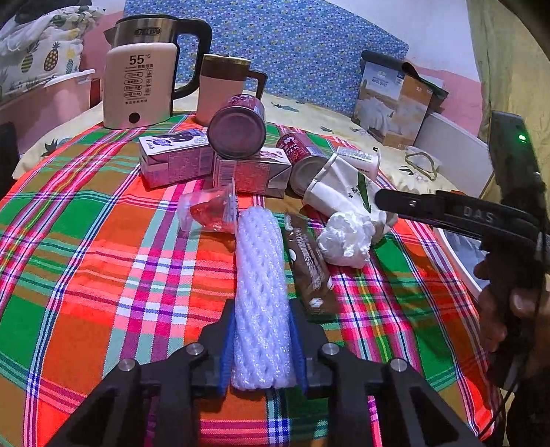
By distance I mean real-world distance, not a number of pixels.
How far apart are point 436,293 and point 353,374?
18.7 centimetres

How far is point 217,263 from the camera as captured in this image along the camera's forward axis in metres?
0.15

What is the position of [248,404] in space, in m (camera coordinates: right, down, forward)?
(-0.012, 0.085, 0.082)

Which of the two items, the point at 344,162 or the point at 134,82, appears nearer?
the point at 344,162

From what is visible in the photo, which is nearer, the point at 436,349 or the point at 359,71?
the point at 436,349

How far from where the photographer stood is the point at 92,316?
0.09 metres

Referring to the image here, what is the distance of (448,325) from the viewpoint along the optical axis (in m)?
0.15

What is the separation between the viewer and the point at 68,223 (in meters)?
0.13

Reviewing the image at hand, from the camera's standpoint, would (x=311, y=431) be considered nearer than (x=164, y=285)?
Yes

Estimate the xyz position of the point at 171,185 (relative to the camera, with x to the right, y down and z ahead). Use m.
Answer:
(-0.099, -0.039, 0.204)

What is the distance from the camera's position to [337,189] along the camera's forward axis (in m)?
0.20

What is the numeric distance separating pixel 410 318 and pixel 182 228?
0.634ft

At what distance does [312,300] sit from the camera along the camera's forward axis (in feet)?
0.43

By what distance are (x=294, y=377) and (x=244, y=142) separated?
17.8 cm

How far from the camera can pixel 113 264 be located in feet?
0.40

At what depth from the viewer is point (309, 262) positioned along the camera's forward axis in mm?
152

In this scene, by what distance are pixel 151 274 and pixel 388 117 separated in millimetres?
1445

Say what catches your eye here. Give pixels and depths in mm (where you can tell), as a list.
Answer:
- crumpled white tissue (344, 238): 160 mm
- pink mug (222, 86): 332 mm
- red jelly cup (211, 212): 157 mm
- kettle (141, 86): 283 mm
- white foam net sleeve (261, 261)
- brown wrapper (309, 268): 149 mm
